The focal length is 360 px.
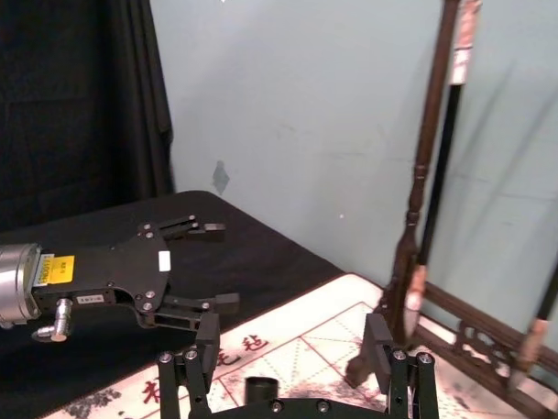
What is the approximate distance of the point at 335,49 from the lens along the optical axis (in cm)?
44.4

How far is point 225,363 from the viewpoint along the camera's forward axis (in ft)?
1.171

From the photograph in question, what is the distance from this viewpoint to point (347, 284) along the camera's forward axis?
47.5 cm

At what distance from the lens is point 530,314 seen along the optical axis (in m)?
0.343

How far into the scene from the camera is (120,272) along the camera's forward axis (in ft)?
0.911

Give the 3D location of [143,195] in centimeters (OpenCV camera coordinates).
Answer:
(-33.2, -3.4, 87.8)

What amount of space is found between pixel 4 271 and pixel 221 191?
20.44 inches

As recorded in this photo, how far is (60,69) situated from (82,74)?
0.043 meters

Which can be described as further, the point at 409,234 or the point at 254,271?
the point at 254,271

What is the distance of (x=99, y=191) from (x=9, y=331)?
554 mm

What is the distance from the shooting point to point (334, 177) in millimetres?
499

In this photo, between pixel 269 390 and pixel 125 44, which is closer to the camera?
pixel 269 390

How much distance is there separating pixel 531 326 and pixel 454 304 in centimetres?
5.9

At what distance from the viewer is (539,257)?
324 mm

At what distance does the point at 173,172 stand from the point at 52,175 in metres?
0.271

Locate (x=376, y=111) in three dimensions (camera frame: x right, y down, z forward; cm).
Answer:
(11.3, -11.4, 42.1)

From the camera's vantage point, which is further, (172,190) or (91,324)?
(172,190)

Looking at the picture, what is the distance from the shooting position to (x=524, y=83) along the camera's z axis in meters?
0.300

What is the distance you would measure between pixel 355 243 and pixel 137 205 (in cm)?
45.5

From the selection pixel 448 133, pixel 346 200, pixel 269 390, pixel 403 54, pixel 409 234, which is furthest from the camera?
pixel 346 200

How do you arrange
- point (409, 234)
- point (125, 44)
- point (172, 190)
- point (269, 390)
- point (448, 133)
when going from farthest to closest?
point (172, 190) > point (125, 44) > point (409, 234) > point (448, 133) > point (269, 390)

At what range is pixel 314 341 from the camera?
1.263 ft

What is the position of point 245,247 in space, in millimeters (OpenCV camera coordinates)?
(-54, 59, 570)
